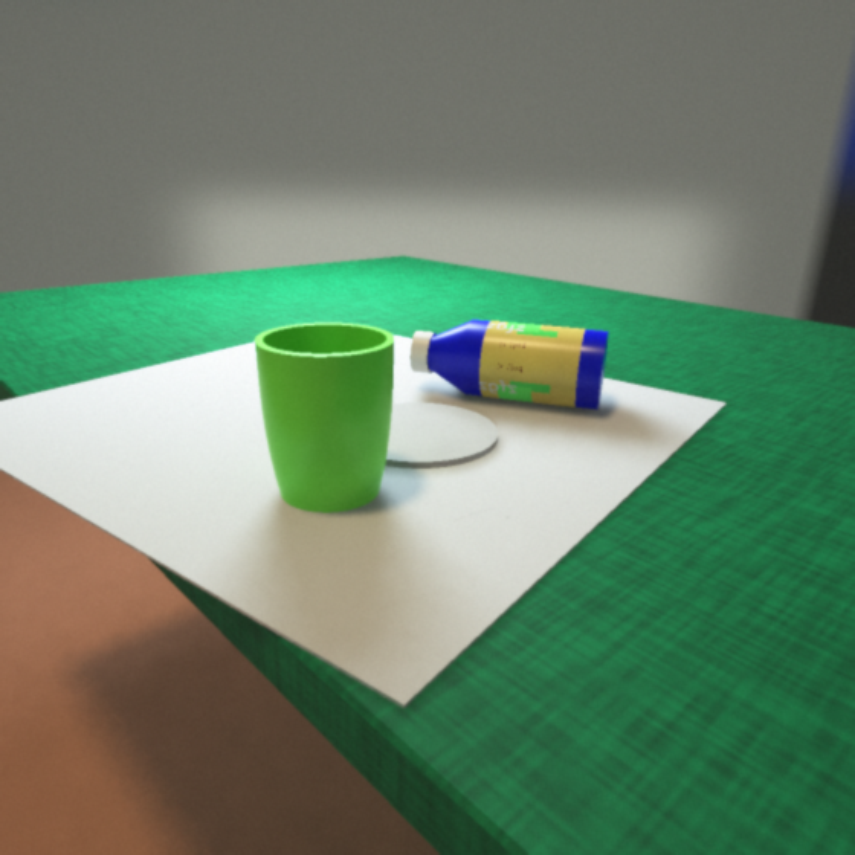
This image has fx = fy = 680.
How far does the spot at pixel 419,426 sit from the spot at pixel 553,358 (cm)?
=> 10.1 cm.
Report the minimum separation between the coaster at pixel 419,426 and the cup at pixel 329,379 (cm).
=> 1.2 cm.
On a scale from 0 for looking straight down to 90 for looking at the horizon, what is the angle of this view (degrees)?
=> 69°.
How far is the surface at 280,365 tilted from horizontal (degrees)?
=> 90°.
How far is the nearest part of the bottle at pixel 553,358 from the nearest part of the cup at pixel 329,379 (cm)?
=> 12.3 cm.
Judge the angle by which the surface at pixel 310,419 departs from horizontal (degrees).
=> 87°.
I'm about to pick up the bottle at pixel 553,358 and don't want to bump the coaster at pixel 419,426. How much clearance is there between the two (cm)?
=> 2.2 cm.
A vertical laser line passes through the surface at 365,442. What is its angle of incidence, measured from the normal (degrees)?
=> 85°.
